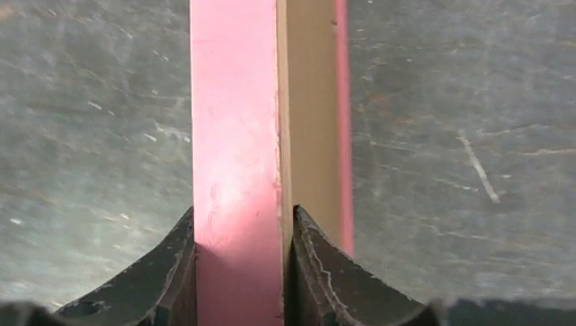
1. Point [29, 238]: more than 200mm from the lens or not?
yes
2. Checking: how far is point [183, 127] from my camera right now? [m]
around 0.444m
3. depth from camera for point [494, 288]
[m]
around 0.434m
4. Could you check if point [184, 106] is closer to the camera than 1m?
yes
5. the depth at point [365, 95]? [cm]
around 44.1cm
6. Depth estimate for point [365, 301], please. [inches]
around 3.1in
